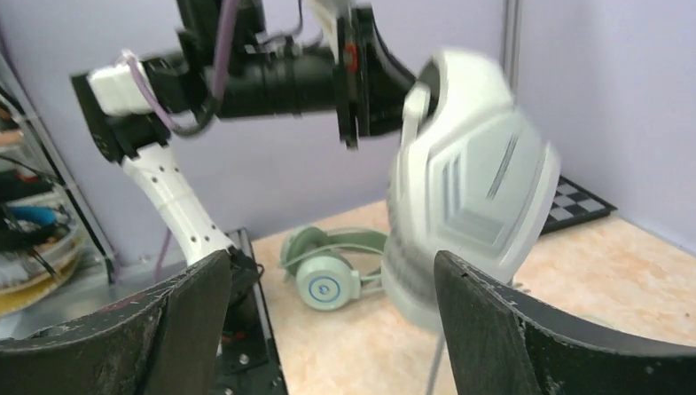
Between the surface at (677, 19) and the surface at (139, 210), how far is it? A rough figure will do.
The Euclidean distance from the surface at (139, 210) to the surface at (677, 19) measures 104 centimeters.

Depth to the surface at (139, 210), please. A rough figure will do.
The z-distance from the camera to the surface at (139, 210) is 82 centimeters.

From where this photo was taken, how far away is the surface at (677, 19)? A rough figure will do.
From the viewpoint of this photo, the surface at (677, 19) is 62 centimeters away.

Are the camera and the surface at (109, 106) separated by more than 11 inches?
Yes.

